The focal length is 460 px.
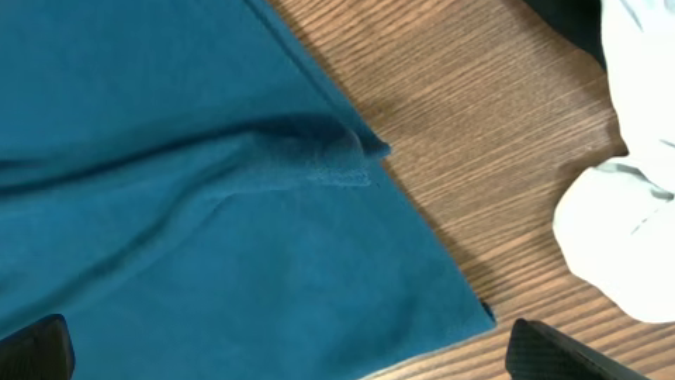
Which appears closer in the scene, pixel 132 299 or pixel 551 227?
pixel 551 227

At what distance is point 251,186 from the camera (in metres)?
0.250

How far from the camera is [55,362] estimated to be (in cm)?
8.5

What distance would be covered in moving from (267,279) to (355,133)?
10.4 centimetres

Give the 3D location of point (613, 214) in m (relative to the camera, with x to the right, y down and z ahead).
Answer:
(0.130, 0.011, 0.226)

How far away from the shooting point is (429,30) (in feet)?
0.710

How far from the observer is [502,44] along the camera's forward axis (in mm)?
215

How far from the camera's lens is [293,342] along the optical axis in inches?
11.27

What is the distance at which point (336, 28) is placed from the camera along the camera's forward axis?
220 millimetres

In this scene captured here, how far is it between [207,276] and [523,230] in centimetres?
18.2

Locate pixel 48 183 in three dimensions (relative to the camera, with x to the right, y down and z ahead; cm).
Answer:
(-18.0, -0.4, 26.8)

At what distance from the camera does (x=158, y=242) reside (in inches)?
10.71

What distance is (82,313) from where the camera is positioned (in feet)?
0.987

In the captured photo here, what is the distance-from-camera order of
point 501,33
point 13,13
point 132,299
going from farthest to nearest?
point 132,299 > point 13,13 > point 501,33

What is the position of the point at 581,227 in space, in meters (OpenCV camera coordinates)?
(0.117, 0.018, 0.231)

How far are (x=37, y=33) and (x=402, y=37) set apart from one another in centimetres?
20.0

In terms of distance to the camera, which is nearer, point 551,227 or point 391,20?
point 391,20

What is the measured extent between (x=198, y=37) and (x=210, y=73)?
0.019 metres

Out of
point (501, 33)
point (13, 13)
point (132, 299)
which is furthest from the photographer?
point (132, 299)

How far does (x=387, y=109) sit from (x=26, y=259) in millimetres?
257

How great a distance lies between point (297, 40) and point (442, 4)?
7.0cm

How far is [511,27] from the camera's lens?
21.2cm

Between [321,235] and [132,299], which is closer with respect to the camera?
[321,235]
